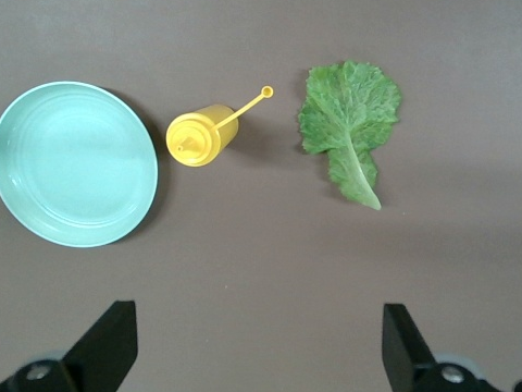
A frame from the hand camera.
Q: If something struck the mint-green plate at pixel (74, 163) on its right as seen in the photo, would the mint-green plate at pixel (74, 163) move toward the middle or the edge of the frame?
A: The edge
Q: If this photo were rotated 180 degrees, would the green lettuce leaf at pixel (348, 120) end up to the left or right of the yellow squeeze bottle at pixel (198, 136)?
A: Left
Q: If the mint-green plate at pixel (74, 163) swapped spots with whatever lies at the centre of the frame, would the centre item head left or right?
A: Left
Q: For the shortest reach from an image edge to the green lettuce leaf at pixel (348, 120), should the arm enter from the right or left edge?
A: Right
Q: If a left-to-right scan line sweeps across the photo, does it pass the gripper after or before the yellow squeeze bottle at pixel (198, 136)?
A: After
